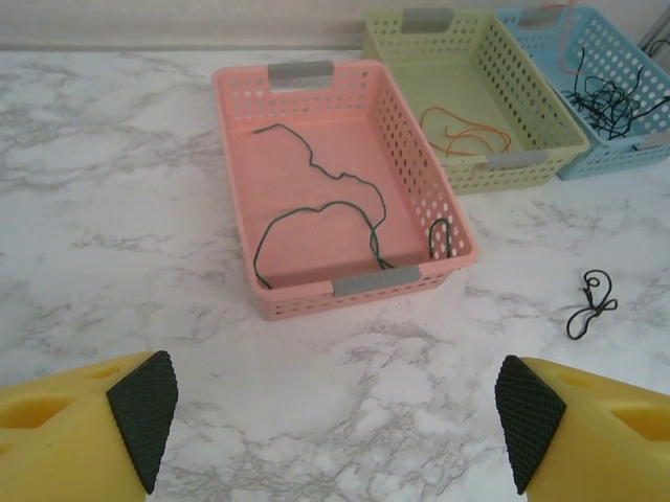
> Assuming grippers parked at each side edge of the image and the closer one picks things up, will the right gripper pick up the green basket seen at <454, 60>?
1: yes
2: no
1
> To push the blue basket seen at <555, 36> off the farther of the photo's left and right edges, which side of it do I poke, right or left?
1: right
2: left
1
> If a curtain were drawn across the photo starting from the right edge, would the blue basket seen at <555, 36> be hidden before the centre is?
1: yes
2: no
1
